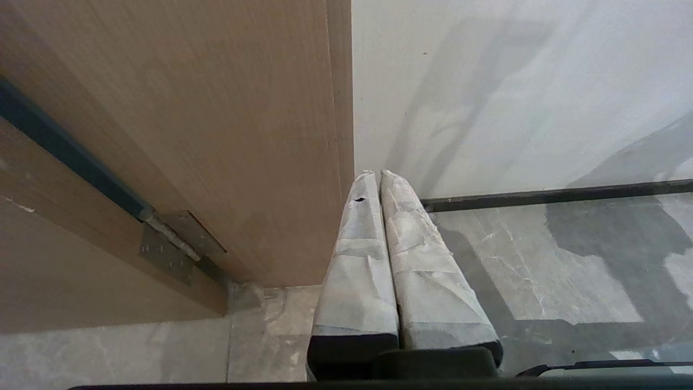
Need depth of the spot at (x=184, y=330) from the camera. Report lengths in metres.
approx. 0.695 m
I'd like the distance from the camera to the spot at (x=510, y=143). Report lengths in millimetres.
approx. 628 mm
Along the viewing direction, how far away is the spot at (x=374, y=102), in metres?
approx. 0.513 m
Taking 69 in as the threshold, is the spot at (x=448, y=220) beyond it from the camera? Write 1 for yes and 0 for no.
0
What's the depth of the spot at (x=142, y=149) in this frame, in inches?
approx. 12.9 in
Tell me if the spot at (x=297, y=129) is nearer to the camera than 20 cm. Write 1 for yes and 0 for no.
0
